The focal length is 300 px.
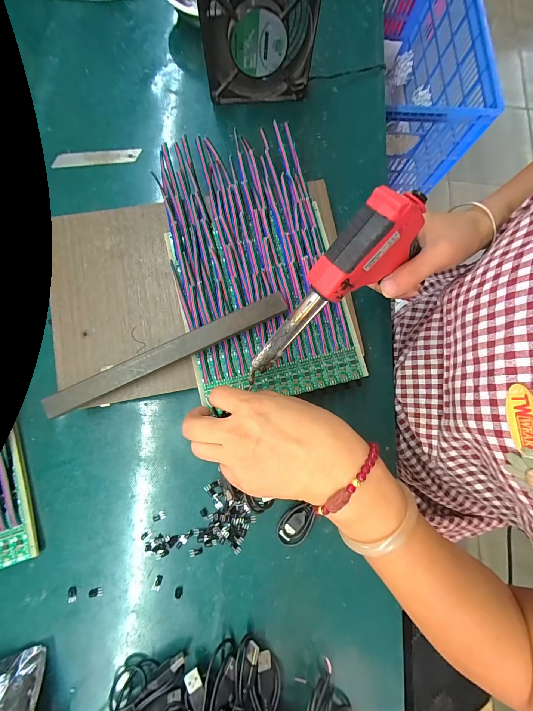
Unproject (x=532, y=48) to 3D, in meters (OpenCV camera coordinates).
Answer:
(1.251, -1.443, 1.406)

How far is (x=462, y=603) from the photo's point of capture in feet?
0.699

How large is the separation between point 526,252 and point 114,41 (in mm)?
530

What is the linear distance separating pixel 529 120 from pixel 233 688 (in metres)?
2.109

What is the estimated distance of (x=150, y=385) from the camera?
0.291m

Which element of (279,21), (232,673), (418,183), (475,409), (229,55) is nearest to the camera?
(475,409)

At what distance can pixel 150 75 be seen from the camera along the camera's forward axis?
379 millimetres

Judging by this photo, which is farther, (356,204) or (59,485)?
(356,204)

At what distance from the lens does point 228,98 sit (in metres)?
0.374

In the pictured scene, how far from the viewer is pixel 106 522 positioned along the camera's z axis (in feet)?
0.979

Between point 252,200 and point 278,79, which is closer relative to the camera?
point 252,200

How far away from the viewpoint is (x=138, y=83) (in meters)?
0.372

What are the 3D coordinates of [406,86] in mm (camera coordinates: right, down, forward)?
(531, -1021, 1136)

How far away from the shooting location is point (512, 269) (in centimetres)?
20.8

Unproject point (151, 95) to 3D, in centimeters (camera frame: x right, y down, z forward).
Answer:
(-14.2, -32.1, 37.1)

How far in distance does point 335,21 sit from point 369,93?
11.8cm

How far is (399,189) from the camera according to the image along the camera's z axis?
1055 mm

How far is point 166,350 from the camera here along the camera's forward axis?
0.276 meters

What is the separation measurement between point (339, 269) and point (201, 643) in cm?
36.5

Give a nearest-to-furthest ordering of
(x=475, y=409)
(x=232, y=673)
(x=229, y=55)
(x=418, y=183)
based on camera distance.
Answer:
(x=475, y=409), (x=232, y=673), (x=229, y=55), (x=418, y=183)

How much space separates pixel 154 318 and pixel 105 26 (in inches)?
16.10

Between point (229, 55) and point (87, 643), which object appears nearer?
point (87, 643)
